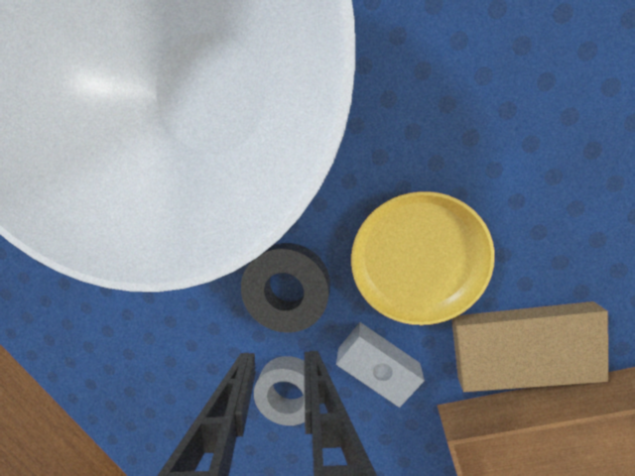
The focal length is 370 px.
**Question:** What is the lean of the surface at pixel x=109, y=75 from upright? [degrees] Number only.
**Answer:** 45

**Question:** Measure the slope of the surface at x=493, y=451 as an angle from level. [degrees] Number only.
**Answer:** 0

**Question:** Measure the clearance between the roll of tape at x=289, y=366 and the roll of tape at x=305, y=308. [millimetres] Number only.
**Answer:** 33

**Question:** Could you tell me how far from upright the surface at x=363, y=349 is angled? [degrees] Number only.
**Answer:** 90

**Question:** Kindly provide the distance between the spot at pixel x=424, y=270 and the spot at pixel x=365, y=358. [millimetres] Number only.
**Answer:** 82

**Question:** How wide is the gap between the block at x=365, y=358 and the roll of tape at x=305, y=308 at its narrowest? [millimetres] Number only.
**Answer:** 32

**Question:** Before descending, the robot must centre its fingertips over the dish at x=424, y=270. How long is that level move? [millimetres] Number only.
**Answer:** 73

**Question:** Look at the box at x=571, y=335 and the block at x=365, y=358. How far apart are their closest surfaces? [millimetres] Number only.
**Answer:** 29

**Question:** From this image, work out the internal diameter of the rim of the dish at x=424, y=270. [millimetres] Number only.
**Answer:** 97

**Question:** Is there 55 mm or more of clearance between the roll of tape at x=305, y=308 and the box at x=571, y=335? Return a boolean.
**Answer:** true

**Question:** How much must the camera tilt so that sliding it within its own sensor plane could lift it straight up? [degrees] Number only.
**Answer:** 74

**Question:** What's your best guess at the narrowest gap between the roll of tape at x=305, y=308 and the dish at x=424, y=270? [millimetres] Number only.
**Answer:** 21

